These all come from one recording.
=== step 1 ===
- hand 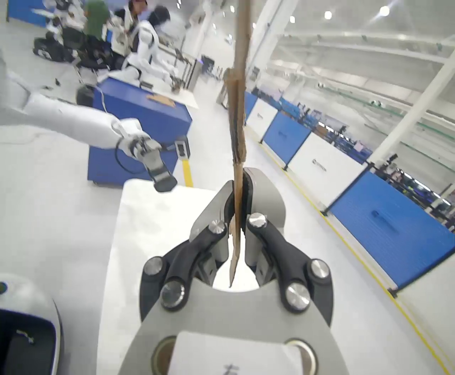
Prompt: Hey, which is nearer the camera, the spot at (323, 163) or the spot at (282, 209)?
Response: the spot at (282, 209)

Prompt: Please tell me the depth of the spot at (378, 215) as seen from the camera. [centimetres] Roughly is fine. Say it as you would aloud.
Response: two hundred fifty-five centimetres

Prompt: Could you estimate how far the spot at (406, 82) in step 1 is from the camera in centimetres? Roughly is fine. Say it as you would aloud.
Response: three hundred thirty-two centimetres

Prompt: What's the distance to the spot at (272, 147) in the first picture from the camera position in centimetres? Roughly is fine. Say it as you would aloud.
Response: four hundred seventy-three centimetres

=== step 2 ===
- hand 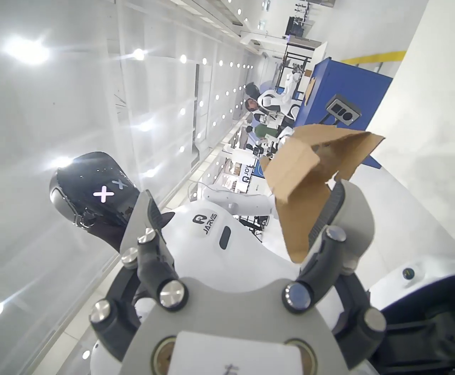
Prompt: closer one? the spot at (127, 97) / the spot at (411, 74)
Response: the spot at (411, 74)

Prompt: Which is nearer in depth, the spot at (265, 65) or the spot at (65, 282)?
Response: the spot at (65, 282)

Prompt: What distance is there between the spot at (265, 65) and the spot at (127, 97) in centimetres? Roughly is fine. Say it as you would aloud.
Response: five hundred seventy-three centimetres

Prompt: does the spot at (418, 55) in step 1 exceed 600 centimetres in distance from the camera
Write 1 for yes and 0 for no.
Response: 0

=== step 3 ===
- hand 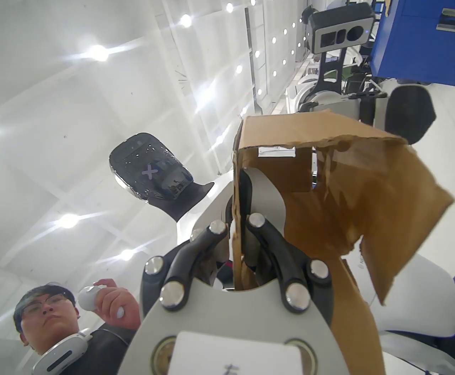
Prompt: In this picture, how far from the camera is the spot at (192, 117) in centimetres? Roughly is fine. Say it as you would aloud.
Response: four hundred six centimetres

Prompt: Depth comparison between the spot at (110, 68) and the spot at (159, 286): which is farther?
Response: the spot at (110, 68)

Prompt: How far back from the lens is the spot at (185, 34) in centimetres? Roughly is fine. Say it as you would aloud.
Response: three hundred forty-seven centimetres

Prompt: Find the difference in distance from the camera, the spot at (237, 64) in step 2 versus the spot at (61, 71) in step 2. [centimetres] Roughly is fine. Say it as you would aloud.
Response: four hundred eighty-two centimetres

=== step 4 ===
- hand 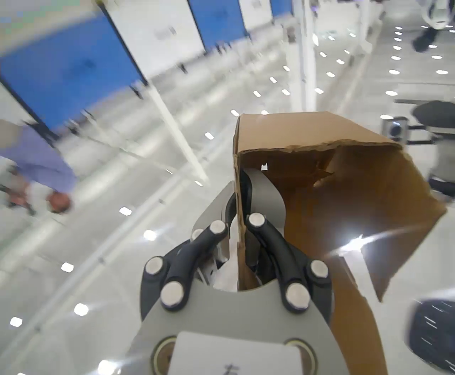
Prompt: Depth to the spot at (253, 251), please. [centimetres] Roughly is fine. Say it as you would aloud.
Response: nine centimetres

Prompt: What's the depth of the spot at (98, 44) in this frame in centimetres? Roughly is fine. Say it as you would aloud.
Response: two hundred six centimetres

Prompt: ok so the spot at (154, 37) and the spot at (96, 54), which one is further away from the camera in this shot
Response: the spot at (154, 37)

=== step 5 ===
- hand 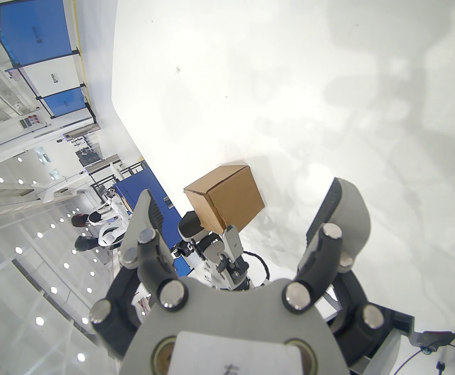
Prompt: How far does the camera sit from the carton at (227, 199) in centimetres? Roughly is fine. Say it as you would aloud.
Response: twenty-four centimetres

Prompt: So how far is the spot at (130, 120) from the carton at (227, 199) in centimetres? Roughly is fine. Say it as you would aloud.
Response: fifty-three centimetres

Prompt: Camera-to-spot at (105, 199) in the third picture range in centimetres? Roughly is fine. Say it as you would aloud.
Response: three hundred fourteen centimetres

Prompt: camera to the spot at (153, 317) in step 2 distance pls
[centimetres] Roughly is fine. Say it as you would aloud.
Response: five centimetres

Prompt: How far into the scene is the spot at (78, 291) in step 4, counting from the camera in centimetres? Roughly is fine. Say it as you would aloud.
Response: three hundred thirty-one centimetres

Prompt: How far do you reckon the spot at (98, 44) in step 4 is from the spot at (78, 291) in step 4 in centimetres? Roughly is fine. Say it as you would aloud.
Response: four hundred seventy-one centimetres

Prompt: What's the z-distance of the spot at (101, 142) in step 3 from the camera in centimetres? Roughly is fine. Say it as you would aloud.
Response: two hundred ninety-two centimetres

